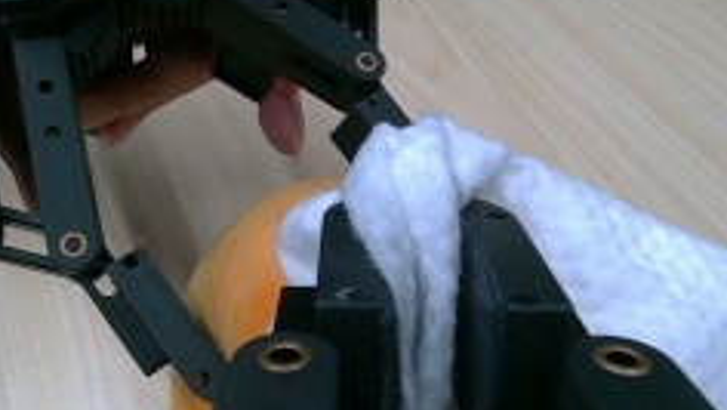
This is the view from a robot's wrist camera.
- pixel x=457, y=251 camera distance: 8.5 cm.
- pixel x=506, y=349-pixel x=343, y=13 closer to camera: Pixel x=506, y=349.
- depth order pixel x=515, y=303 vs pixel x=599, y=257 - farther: Pixel x=599, y=257.
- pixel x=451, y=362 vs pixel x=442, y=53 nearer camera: Pixel x=451, y=362.
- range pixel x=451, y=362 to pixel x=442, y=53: 27.2 cm.
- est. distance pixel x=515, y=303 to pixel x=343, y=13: 11.3 cm.
